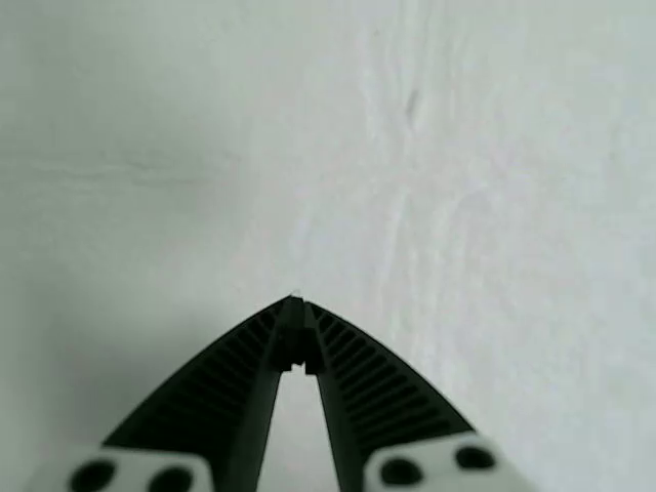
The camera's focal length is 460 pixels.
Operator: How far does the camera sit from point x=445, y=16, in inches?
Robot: 6
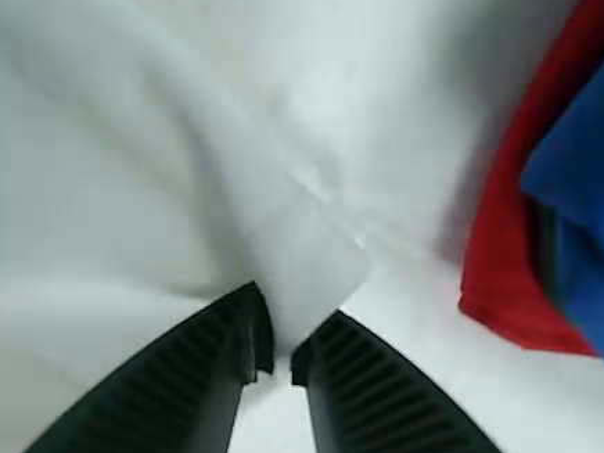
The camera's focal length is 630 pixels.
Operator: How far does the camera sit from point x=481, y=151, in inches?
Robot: 6
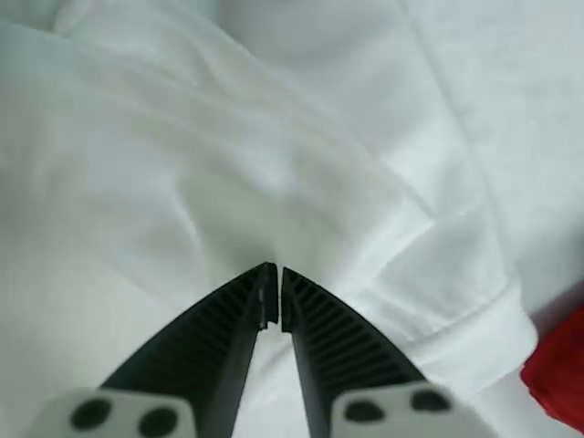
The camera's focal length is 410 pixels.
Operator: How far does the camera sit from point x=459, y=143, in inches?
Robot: 5
